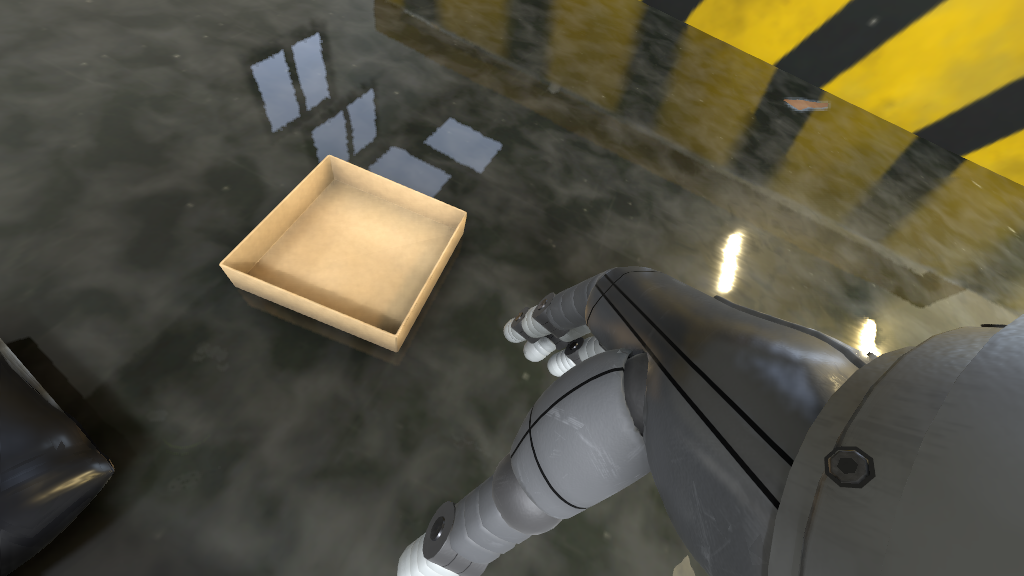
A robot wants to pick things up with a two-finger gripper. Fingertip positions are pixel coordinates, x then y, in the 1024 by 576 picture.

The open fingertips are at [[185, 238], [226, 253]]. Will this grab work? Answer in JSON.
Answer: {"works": false, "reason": "misses"}

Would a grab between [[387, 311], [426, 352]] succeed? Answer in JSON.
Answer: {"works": true}

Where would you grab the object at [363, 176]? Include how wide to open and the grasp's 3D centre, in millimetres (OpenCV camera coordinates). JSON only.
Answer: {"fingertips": [[424, 264], [455, 279]], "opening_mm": 30, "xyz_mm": [-63, -14, 332]}

